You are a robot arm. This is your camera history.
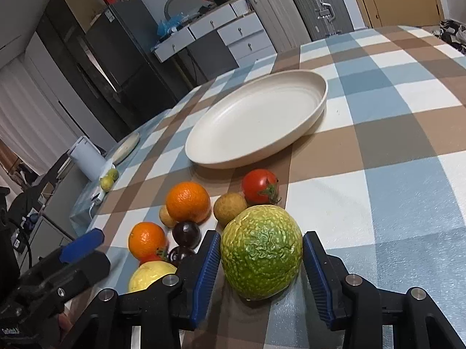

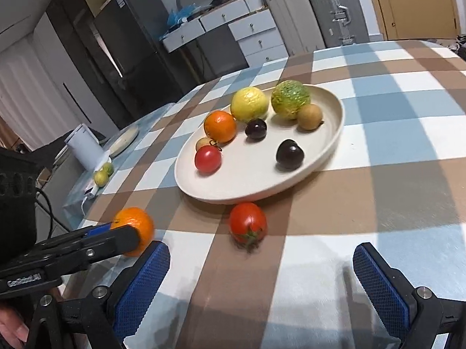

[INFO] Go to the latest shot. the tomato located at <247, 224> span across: 1.3 inches
